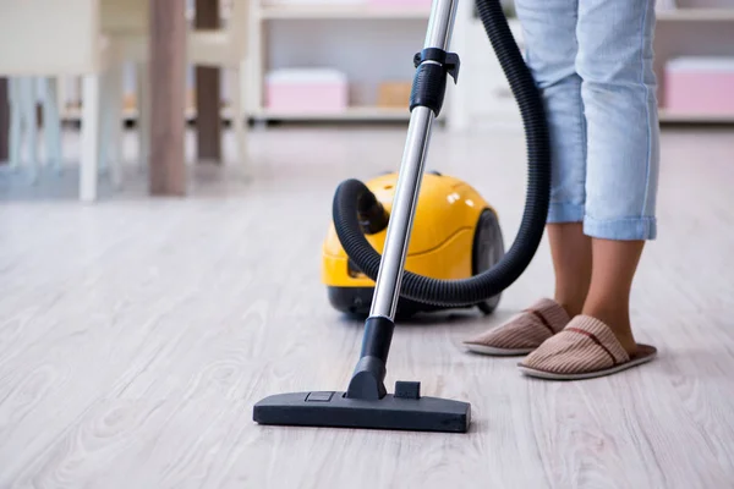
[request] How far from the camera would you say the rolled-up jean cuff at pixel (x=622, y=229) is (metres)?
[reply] 2.62
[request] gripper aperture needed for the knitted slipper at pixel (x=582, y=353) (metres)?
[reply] 0.09
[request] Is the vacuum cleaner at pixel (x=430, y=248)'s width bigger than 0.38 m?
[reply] no
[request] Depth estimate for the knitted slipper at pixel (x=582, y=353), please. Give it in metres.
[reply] 2.58
